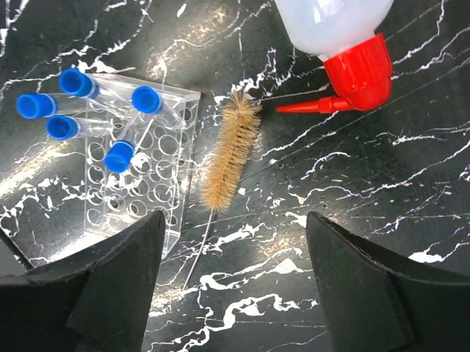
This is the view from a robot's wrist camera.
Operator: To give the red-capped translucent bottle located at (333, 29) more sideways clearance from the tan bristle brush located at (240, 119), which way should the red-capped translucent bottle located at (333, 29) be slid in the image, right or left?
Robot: right
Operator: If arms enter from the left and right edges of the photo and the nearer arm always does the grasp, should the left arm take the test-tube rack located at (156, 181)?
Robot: yes
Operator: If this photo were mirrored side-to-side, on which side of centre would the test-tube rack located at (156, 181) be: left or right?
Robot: right
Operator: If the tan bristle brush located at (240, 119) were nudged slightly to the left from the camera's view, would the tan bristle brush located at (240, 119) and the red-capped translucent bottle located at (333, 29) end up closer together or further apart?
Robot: further apart
